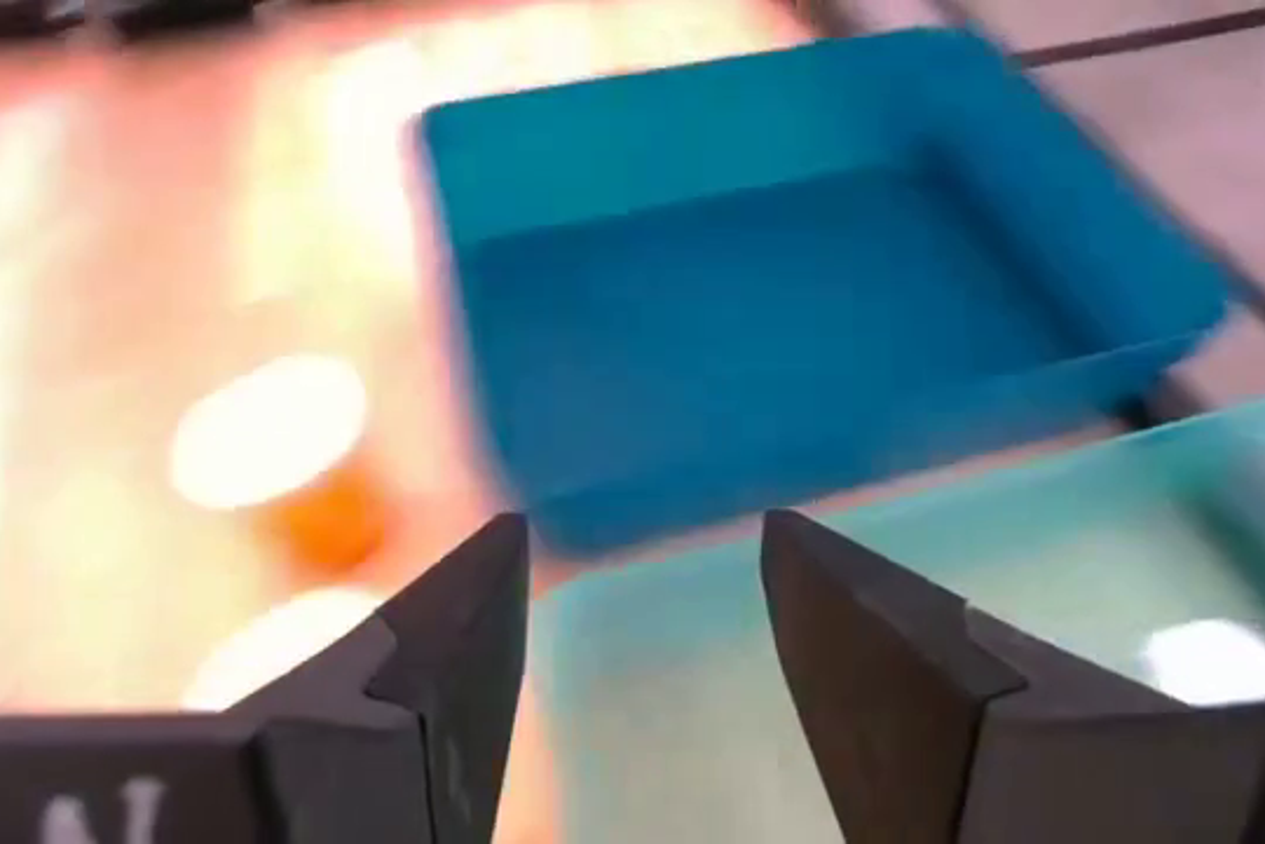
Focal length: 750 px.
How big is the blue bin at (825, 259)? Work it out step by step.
Actual size ≈ 24.5 cm
Opposite edges: (462, 343), (1134, 194)
Size in pixels = √((1134 − 462)² + (343 − 194)²) = 688 px
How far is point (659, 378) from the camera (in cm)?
28.2
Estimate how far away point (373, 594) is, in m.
0.245
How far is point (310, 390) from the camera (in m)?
0.211
